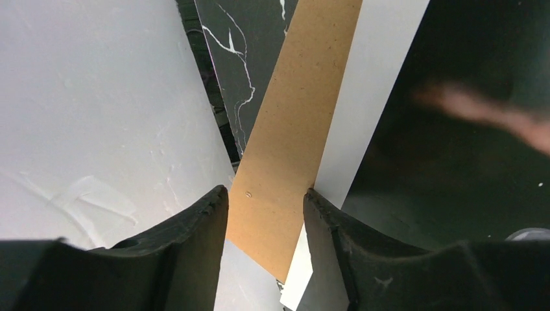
Operator: In the approach direction, what's the distance between the fingertips and the brown backing board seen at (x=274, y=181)? Report lengths in centimetres. Tell me briefly.
Robot: 1.3 cm.
